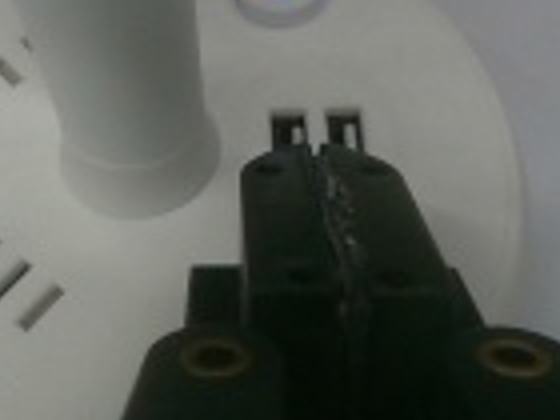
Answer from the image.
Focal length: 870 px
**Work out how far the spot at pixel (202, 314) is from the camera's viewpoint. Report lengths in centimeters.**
8.8 centimeters

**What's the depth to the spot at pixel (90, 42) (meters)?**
0.099 meters

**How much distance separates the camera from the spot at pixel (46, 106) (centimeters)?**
13.5 centimeters

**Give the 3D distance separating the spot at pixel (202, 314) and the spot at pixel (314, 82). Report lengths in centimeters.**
6.3 centimeters

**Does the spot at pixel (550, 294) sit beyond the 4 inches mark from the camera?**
yes

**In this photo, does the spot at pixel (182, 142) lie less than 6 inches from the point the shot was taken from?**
yes

